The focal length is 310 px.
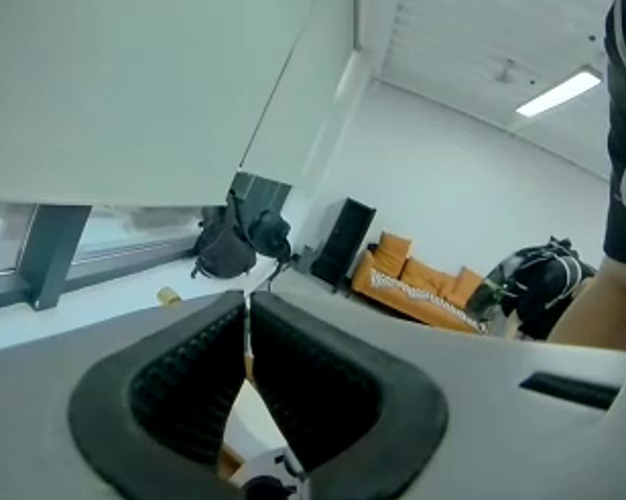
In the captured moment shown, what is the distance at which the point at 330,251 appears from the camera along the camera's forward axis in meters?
3.81

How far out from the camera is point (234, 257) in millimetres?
1572

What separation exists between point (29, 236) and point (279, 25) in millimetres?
1183

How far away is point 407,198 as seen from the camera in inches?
152.31

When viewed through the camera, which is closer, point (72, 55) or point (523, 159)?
point (72, 55)

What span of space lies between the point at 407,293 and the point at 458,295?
2.570 feet

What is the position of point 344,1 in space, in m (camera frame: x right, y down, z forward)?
(0.313, -1.703, 1.718)

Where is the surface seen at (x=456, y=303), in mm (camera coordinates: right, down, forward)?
(1738, 710, 3897)

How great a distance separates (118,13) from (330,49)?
1919 mm

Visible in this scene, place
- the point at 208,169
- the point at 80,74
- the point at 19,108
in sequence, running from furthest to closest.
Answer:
the point at 208,169 → the point at 80,74 → the point at 19,108

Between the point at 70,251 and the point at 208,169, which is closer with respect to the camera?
the point at 70,251

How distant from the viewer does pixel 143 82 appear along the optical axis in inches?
21.46

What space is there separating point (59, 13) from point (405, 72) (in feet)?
13.23

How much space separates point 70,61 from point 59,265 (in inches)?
21.05

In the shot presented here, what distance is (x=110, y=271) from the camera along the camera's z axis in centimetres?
96.9

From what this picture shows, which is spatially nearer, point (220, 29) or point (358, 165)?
point (220, 29)

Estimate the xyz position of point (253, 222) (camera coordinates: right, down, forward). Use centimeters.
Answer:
(-42.6, -18.7, 221.0)

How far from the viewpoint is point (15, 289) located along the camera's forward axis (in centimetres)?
58.8

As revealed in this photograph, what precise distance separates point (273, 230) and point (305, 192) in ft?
3.30

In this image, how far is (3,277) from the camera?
22.78 inches

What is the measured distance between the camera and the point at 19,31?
23.7 centimetres

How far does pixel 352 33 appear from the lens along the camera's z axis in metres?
2.39

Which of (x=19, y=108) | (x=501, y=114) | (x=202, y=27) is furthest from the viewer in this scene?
(x=501, y=114)
